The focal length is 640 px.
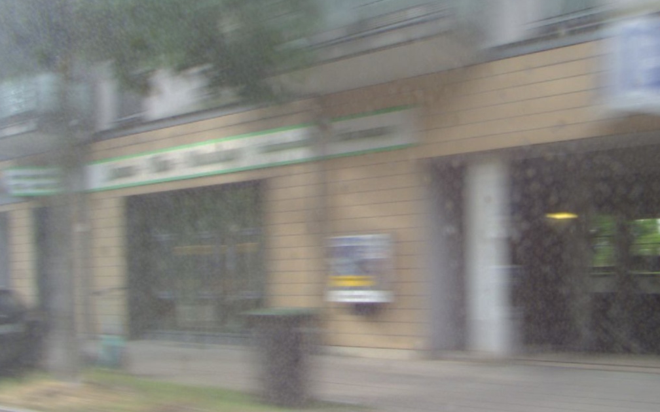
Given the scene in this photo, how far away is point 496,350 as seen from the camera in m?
9.06

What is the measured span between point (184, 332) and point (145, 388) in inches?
210

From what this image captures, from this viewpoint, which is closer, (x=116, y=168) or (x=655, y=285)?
(x=116, y=168)

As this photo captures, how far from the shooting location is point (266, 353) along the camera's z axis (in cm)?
682

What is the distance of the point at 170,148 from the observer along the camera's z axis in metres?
13.3

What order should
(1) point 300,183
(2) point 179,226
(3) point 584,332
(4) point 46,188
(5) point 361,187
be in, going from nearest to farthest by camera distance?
(5) point 361,187
(1) point 300,183
(3) point 584,332
(2) point 179,226
(4) point 46,188

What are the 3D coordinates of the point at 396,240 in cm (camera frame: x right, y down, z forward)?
(105, 52, 1001)

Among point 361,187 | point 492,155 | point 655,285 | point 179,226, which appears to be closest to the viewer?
point 492,155

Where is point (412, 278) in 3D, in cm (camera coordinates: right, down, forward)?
(128, 106, 974)

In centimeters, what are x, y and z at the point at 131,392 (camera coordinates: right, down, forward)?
(-231, 212, 764)

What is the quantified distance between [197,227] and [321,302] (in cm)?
380

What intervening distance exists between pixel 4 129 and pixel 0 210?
3294mm

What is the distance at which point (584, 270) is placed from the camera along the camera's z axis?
1300 centimetres

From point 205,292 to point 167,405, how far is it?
5.81 metres

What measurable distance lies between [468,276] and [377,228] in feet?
6.75

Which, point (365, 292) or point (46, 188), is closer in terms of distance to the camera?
point (365, 292)

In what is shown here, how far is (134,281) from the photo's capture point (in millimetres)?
14260

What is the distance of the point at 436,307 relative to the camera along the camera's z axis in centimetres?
1006

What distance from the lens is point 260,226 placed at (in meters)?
12.3

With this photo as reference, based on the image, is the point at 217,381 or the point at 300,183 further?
the point at 300,183

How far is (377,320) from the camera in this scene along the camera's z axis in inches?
398

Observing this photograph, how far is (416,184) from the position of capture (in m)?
9.84

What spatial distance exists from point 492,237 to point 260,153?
4593 mm
